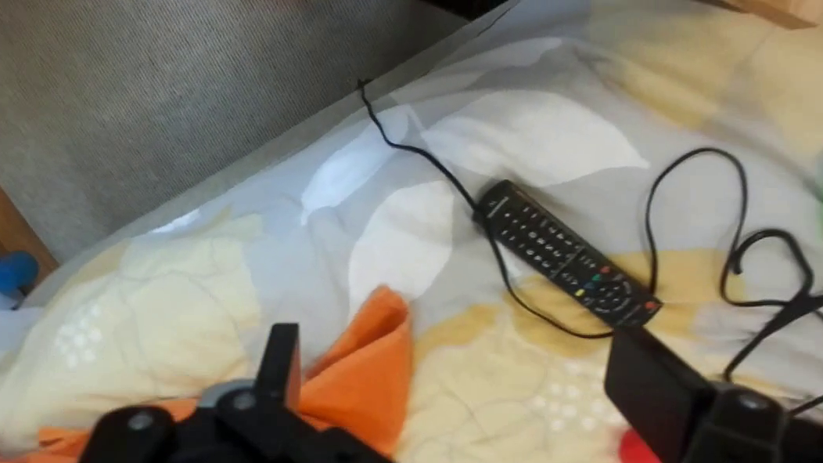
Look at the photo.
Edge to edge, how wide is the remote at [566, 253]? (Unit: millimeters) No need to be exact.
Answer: 50 millimeters
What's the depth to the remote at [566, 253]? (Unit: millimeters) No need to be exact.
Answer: 549 millimeters
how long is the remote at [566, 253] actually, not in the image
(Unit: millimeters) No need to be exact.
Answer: 211 millimeters
